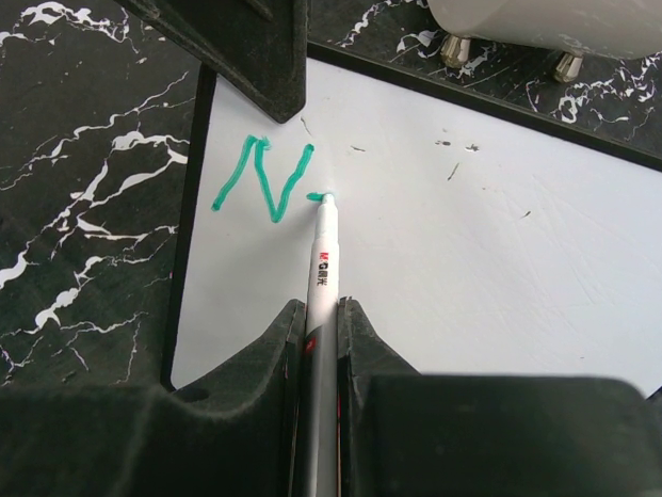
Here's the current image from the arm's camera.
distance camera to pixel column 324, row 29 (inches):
15.2
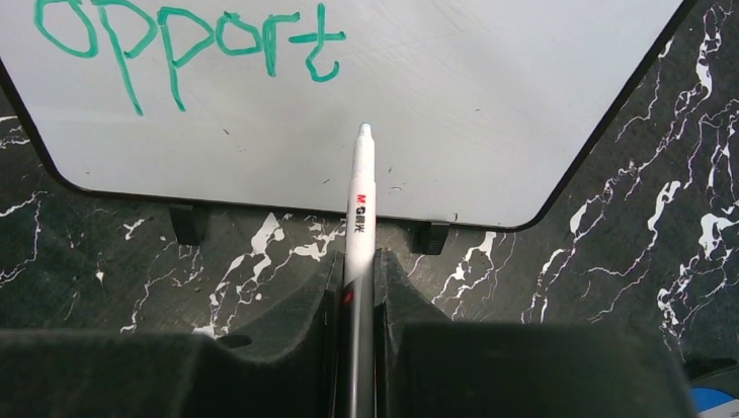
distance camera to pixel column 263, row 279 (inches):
11.7
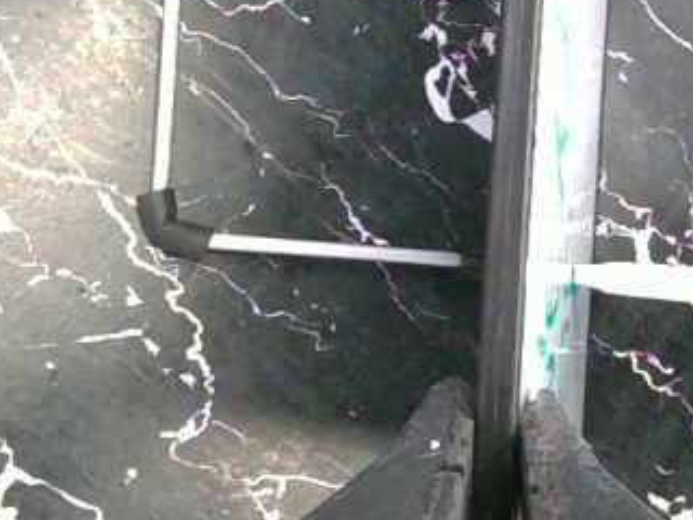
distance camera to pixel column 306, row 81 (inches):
12.4
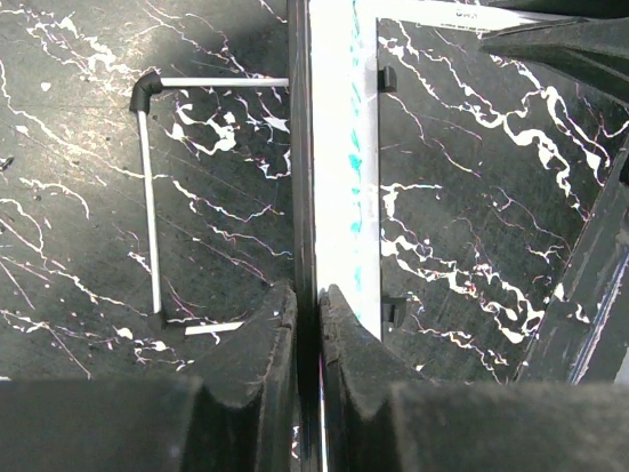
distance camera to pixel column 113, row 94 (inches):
11.1
